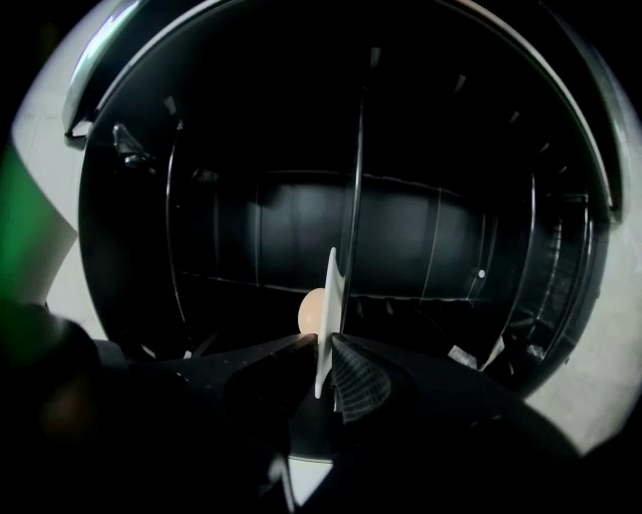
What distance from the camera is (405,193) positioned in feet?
1.036

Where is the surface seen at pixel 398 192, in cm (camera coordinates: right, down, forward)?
(17.7, -14.8, 31.7)

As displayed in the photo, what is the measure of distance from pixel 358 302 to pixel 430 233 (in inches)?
9.89

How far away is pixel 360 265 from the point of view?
0.361m

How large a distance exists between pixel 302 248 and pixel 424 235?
0.999 feet

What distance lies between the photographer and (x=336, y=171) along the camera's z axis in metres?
0.321

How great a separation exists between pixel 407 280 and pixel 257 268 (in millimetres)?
394

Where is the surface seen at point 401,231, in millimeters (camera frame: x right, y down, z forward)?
(188, -58, 336)

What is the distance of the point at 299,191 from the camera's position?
1.100ft

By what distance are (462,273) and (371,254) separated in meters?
0.291

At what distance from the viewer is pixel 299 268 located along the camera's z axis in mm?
374

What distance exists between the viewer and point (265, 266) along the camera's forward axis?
14.94 inches

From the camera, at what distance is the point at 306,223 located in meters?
0.350

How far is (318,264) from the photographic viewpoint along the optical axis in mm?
368
